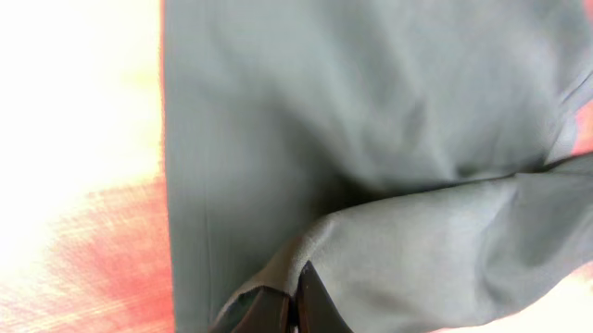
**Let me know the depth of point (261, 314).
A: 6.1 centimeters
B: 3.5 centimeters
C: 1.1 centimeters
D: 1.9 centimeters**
A: 6.1 centimeters

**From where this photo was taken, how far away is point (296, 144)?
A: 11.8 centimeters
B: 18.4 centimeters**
B: 18.4 centimeters

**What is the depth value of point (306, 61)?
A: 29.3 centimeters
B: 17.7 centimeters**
B: 17.7 centimeters

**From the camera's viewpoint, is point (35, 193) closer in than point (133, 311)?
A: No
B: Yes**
B: Yes

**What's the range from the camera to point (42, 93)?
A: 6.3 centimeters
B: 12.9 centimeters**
B: 12.9 centimeters

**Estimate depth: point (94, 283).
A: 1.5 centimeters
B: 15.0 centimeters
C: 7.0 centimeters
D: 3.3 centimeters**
B: 15.0 centimeters

